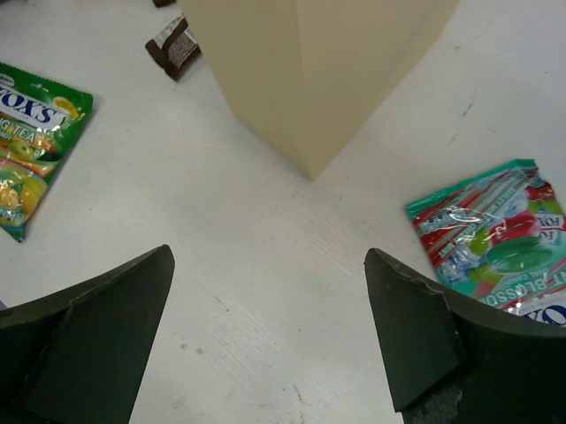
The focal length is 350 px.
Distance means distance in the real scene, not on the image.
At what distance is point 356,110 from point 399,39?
0.06m

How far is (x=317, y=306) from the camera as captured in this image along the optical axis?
0.33 meters

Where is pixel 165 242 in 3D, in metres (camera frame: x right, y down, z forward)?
(-0.121, 0.026, 0.356)

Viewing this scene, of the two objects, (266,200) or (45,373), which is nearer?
(45,373)

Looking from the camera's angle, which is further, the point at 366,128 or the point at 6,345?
the point at 366,128

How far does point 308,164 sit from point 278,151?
2.24 inches

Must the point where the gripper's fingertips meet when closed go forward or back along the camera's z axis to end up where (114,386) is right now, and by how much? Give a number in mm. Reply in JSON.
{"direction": "back", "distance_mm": 50}

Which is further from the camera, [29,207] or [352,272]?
[29,207]

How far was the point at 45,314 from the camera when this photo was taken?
7.6 centimetres

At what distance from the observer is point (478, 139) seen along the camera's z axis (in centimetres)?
34.6

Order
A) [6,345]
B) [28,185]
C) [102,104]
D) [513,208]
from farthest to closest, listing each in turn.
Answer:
1. [102,104]
2. [28,185]
3. [513,208]
4. [6,345]

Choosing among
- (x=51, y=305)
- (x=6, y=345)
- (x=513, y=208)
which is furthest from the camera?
(x=513, y=208)

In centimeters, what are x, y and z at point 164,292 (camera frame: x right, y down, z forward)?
(-4.8, 3.0, 13.9)

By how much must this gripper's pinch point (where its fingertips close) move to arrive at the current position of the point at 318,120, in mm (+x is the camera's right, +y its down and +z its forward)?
(32, -86, 98)

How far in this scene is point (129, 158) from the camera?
375 millimetres

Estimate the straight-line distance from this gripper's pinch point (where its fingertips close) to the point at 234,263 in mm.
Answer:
204

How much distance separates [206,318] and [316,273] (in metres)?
0.12

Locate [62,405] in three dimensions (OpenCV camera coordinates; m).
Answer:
(-0.050, 0.043, 0.077)

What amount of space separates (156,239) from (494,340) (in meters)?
0.34

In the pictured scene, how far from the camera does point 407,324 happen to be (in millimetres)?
102

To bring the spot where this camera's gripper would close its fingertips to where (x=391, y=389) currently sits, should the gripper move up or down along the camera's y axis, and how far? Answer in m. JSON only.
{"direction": "down", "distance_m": 0.042}

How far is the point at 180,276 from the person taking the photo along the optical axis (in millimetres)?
349

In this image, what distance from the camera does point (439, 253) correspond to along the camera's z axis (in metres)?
0.32

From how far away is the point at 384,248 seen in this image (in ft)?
1.10

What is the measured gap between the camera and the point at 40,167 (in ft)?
1.18

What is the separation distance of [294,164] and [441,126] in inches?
6.09

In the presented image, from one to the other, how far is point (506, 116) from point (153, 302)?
14.79 inches
